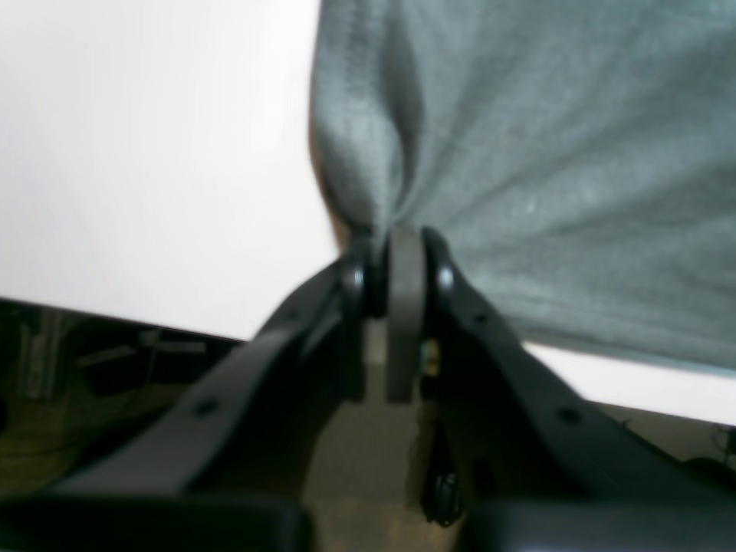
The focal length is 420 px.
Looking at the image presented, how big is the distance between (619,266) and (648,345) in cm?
2.9

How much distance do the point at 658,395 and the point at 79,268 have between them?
0.186m

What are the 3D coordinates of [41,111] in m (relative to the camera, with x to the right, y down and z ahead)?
(-0.081, -0.041, 0.106)

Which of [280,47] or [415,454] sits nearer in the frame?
[280,47]

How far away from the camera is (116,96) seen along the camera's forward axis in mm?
107

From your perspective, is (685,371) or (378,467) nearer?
(685,371)

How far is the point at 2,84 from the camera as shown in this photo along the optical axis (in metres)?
0.105

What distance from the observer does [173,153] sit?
4.34 inches

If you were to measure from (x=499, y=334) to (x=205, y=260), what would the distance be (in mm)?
79

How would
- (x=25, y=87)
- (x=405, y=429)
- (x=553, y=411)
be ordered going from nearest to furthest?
(x=553, y=411)
(x=25, y=87)
(x=405, y=429)

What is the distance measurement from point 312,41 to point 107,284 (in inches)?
3.30

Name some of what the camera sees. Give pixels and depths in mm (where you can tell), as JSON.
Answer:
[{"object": "table", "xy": [79, 154], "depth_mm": 108}, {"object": "t-shirt", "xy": [616, 191]}]

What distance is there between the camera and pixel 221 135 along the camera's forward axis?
111mm

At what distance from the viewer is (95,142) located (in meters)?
0.108

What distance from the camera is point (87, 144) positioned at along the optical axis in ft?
0.355

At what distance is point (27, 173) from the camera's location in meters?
0.108

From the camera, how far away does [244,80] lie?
0.109 m

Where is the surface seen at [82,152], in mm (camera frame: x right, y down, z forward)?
(-72, -31, 108)
